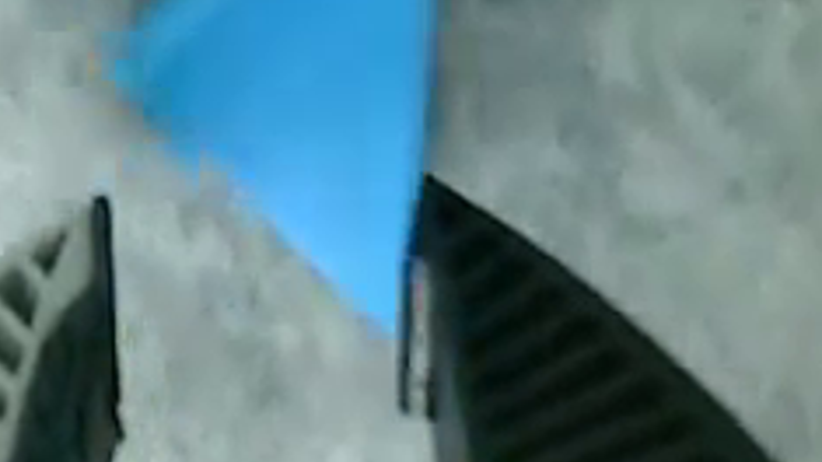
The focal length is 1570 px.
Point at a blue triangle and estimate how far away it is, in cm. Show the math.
Position in the image: (285, 57)
Edges: (141, 23), (430, 45)
Span in the image = √((430 - 141)² + (45 - 23)²) = 290 px
True span ≈ 2.4 cm
Distance = focal length · true span / span in the image = 1570 · 2.4 / 290 = 13.0 cm
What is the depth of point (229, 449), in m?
0.147
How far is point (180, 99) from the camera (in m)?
0.129
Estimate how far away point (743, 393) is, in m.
0.145
